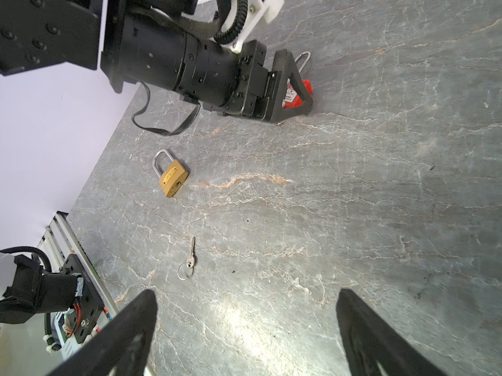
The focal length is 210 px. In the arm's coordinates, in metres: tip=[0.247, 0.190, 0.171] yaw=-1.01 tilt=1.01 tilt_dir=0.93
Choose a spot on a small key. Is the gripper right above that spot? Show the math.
Small key: pixel (191, 257)
Spot straight below the gripper: (321, 293)
Error right in the picture ≈ -0.182 m
Error up in the picture ≈ 0.046 m
Picture right, in the arm's axes = (cos(yaw), sin(yaw)) = (cos(-1.01), sin(-1.01)) = (0.532, -0.847)
Picture up, in the arm's axes = (-sin(yaw), cos(yaw)) = (0.847, 0.532)
Move = error right × picture right + error up × picture up = -0.182 × (0.532, -0.847) + 0.046 × (0.847, 0.532) = (-0.058, 0.179) m
Target = tip + move = (0.247, 0.190) + (-0.058, 0.179) = (0.189, 0.369) m
Distance to move = √((-0.058)² + 0.179²) = 0.188 m
Lined up (within 0.02 m)? 0.188 ≥ 0.02, so no
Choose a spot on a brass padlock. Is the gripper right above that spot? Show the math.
Brass padlock: pixel (174, 175)
Spot straight below the gripper: (321, 293)
Error right in the picture ≈ -0.228 m
Error up in the picture ≈ 0.182 m
Picture right, in the arm's axes = (cos(yaw), sin(yaw)) = (cos(-1.01), sin(-1.01)) = (0.532, -0.847)
Picture up, in the arm's axes = (-sin(yaw), cos(yaw)) = (0.847, 0.532)
Move = error right × picture right + error up × picture up = -0.228 × (0.532, -0.847) + 0.182 × (0.847, 0.532) = (0.033, 0.290) m
Target = tip + move = (0.247, 0.190) + (0.033, 0.290) = (0.280, 0.480) m
Distance to move = √(0.033² + 0.290²) = 0.292 m
Lined up (within 0.02 m)? 0.292 ≥ 0.02, so no
